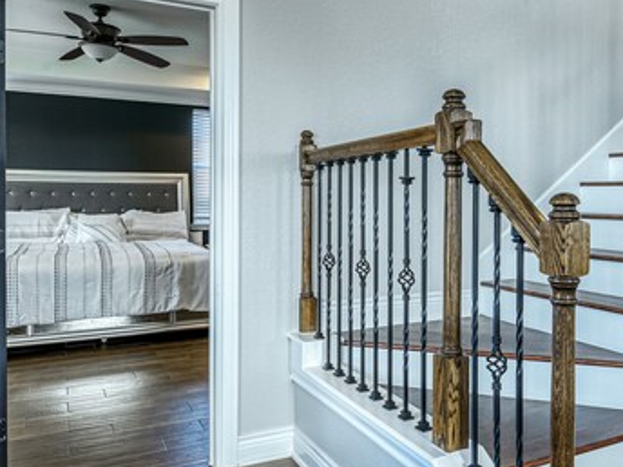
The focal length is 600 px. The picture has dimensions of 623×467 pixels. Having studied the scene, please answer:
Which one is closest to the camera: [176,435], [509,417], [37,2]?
[509,417]

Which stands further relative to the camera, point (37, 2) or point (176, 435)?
point (37, 2)

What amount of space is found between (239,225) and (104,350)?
2.65 m

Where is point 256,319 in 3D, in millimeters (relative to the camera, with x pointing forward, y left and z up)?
(2596, 226, -360)

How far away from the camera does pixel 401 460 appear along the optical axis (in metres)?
1.82

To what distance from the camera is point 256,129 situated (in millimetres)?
2538

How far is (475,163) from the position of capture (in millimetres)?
1507

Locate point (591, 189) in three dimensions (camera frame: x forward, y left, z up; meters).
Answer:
(3.15, -1.52, 0.24)

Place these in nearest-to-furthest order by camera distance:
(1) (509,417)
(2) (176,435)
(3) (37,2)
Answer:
1. (1) (509,417)
2. (2) (176,435)
3. (3) (37,2)

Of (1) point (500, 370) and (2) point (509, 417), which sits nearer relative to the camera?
(1) point (500, 370)

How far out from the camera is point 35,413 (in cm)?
332

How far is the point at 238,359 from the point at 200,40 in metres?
3.61

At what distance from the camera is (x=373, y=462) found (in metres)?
2.00

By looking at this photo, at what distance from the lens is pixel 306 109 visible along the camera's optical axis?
8.64 ft

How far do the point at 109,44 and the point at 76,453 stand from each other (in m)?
2.94

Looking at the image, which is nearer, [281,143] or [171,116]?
[281,143]

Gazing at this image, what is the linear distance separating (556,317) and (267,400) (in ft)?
5.24

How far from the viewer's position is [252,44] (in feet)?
8.25

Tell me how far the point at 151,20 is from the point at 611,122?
11.3 feet

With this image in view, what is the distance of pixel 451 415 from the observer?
66.1 inches

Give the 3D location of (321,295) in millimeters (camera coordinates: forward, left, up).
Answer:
(2721, -51, -276)

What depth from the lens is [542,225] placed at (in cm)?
131

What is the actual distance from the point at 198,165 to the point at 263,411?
5.00 m
